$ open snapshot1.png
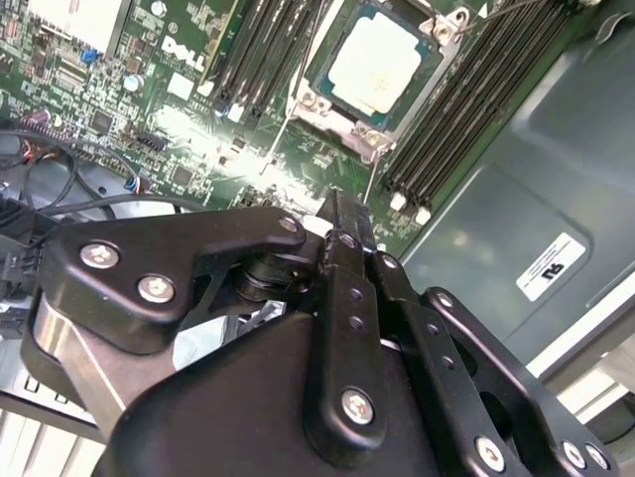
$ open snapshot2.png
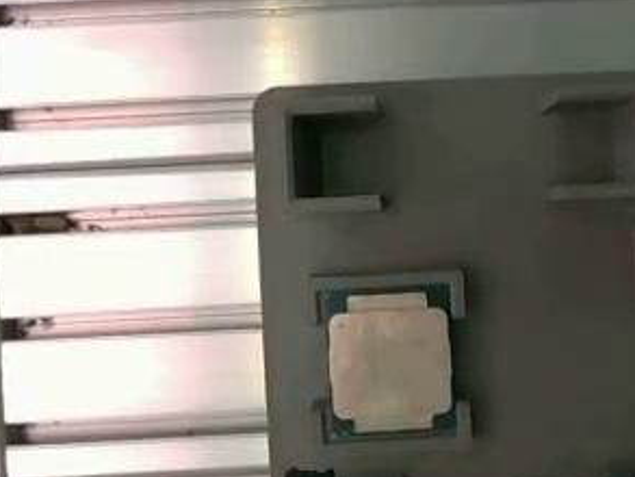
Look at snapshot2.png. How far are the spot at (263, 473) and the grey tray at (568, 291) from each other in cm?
13.5 cm.
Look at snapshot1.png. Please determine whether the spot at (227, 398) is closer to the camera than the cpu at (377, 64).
Yes.
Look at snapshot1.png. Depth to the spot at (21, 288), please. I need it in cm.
22.6 cm.
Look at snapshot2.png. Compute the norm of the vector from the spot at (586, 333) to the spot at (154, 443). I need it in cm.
16.8 cm.
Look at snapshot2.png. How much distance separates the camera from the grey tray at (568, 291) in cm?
31.4 cm.
